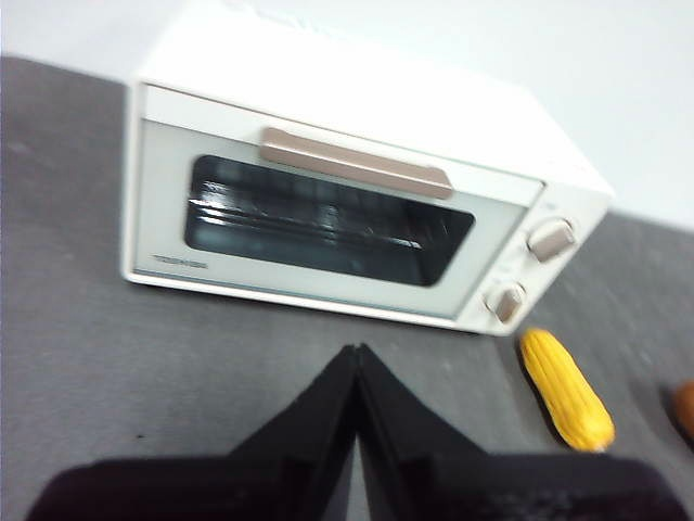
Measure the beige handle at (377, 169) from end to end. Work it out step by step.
Real size ≈ 13.0 cm
Edge pixels: (262, 142), (451, 188)
Size in the image = √((451 − 262)² + (188 − 142)²) = 195 px
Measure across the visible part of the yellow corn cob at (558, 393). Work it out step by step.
Real size ≈ 4.4 cm
Edge pixels: (544, 402), (584, 378)
Size in the image = √((584 − 544)² + (402 − 378)²) = 47 px
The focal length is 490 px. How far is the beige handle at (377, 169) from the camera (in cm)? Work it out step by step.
Distance = focal length × real size / size in the image = 490 × 13.0 / 195 = 32.7 cm
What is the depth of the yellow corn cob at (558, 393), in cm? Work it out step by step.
Distance = focal length × real size / size in the image = 490 × 4.4 / 47 = 45.9 cm
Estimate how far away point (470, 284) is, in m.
0.443
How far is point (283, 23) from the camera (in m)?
0.453
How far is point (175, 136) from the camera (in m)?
0.321
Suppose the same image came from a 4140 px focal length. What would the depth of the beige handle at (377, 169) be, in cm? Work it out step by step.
Distance = focal length × real size / size in the image = 4140 × 13.0 / 195 = 276.0 cm
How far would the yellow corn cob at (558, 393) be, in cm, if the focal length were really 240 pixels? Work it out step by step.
Distance = focal length × real size / size in the image = 240 × 4.4 / 47 = 22.5 cm
